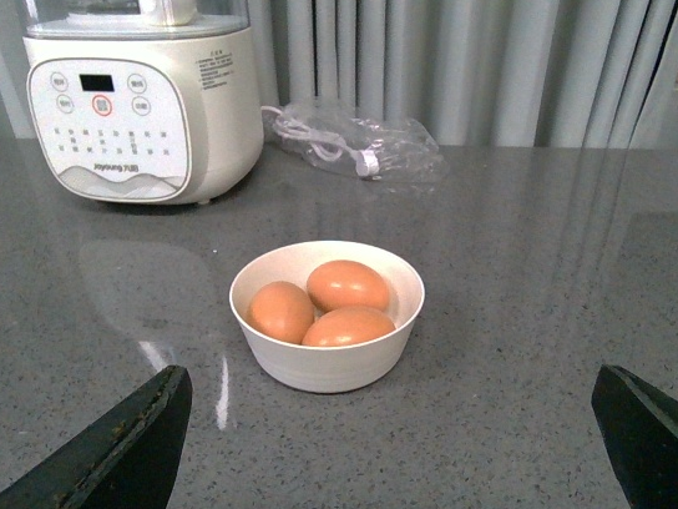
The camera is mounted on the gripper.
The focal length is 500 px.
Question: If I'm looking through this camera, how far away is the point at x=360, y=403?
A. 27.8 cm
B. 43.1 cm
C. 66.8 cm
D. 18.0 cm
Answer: A

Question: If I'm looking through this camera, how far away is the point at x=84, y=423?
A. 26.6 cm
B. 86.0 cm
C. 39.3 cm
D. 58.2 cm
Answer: A

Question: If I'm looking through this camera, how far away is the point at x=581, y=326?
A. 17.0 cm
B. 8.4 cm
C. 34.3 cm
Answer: C

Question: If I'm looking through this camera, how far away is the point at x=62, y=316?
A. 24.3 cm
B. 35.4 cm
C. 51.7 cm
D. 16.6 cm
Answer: B

